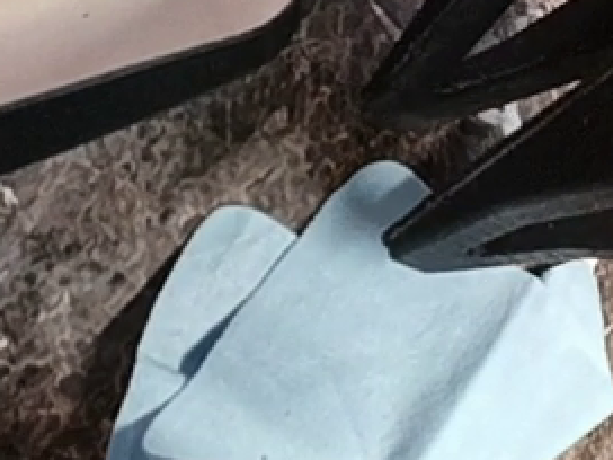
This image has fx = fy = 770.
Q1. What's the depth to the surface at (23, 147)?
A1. 10.1 centimeters

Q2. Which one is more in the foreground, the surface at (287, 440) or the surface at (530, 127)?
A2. the surface at (530, 127)

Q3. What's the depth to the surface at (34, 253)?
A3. 14.2 centimeters

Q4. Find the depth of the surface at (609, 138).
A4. 10.9 centimeters

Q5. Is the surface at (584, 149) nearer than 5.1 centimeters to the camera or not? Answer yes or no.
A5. no

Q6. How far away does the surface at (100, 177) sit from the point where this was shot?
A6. 14.9 centimeters

